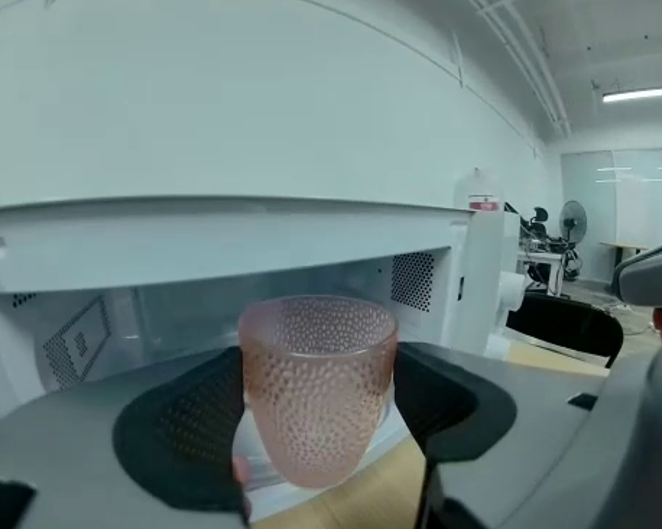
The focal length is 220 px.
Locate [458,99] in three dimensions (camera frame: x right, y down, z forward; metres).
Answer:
(0.977, -1.196, 1.235)

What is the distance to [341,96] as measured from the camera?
0.785m

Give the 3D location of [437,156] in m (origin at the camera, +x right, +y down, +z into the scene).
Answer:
(0.650, -0.634, 1.156)

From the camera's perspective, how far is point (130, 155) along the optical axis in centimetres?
46.3

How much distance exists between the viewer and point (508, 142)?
1799mm

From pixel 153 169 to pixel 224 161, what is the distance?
0.757 ft

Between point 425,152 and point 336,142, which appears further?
point 425,152

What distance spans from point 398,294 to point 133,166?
78.5 centimetres

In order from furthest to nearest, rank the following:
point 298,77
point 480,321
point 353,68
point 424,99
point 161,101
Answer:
point 424,99
point 353,68
point 298,77
point 161,101
point 480,321

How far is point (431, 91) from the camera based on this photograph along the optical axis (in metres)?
1.070

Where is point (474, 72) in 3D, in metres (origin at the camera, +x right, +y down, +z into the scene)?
(1.352, -1.687, 1.355)

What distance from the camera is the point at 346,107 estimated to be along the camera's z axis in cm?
80.6

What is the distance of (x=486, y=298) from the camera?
189 millimetres

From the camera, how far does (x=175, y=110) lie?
19.68 inches

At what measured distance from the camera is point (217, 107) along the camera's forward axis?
566 millimetres

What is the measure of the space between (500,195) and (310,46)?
1335mm

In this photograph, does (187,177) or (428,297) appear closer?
(428,297)

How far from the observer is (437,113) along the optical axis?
3.663ft

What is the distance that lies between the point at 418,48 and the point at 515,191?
191.8 centimetres

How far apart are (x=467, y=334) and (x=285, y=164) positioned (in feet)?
2.452

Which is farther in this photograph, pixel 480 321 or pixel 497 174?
pixel 497 174

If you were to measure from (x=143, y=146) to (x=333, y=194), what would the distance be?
69.9 cm

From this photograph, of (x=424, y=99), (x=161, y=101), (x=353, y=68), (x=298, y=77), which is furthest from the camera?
(x=424, y=99)
